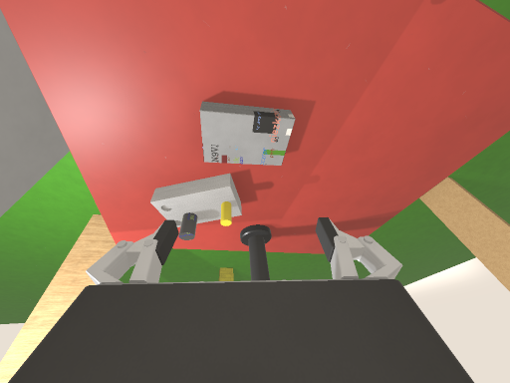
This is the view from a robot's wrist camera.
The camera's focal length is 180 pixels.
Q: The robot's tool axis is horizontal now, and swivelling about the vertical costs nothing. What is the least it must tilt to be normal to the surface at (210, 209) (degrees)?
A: 90
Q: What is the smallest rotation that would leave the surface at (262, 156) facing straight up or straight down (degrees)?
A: 0
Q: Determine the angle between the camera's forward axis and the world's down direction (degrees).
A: 47
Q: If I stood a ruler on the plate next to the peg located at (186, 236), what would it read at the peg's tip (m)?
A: 0.05
